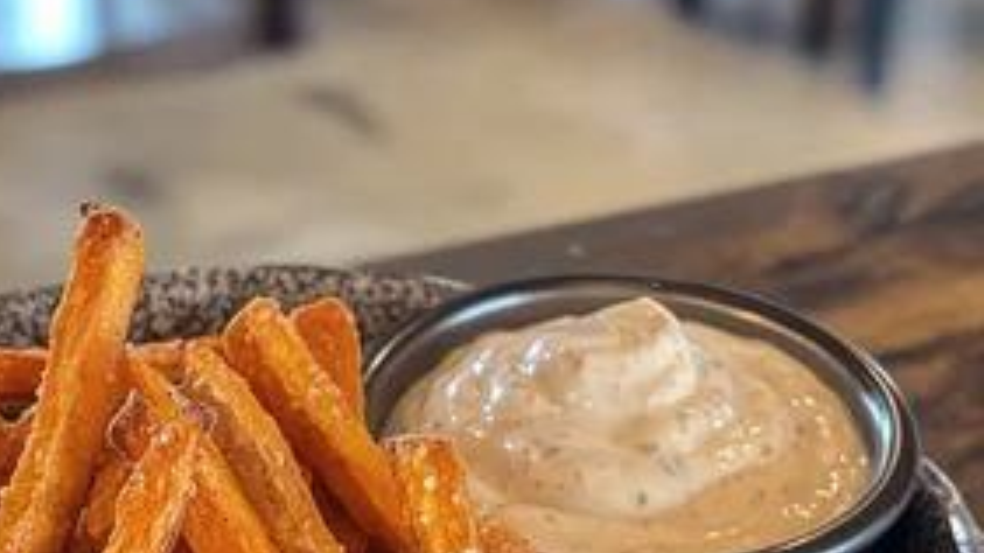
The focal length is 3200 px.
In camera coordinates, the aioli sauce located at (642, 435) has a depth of 16.9 inches.
